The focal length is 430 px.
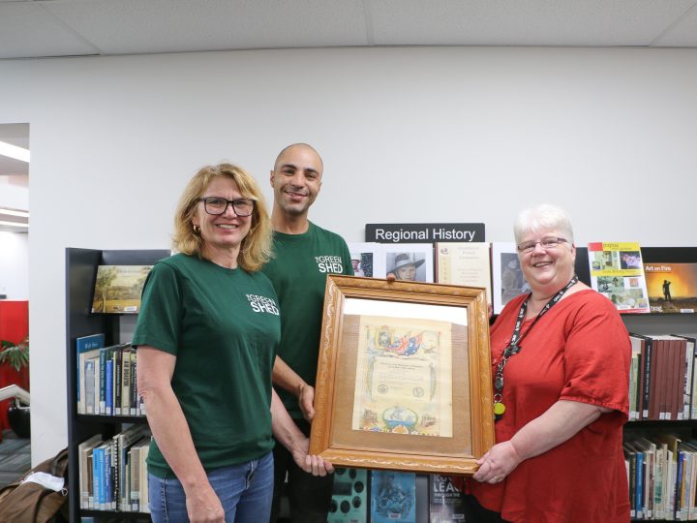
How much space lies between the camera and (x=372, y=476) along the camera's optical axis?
230cm

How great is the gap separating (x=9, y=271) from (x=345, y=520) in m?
15.2

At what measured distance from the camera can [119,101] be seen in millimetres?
2724

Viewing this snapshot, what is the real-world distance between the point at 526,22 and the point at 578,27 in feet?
1.02

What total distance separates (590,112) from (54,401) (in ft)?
12.3

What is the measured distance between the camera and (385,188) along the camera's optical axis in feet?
8.54

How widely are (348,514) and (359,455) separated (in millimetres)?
1184

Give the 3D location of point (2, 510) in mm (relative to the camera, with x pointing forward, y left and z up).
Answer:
(2416, 1904, -1372)

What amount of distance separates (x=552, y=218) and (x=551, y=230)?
1.6 inches

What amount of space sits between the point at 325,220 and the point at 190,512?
68.9 inches

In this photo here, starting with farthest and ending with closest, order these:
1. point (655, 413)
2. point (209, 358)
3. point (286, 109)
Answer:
point (286, 109), point (655, 413), point (209, 358)

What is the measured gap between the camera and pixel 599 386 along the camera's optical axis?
3.97 feet

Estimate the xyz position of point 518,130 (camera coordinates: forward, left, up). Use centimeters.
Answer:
(258, -103, 80)

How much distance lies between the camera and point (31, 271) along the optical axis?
9.02ft

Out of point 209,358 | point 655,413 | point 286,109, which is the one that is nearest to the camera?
point 209,358

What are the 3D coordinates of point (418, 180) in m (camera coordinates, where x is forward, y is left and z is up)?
(2.59, -0.43, 0.49)

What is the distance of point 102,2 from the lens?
2.17 meters

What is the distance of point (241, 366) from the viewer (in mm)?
1239

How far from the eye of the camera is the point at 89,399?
93.8 inches

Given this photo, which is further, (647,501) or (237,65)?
(237,65)

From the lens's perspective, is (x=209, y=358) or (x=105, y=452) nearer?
(x=209, y=358)

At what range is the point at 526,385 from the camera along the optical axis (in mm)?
1320
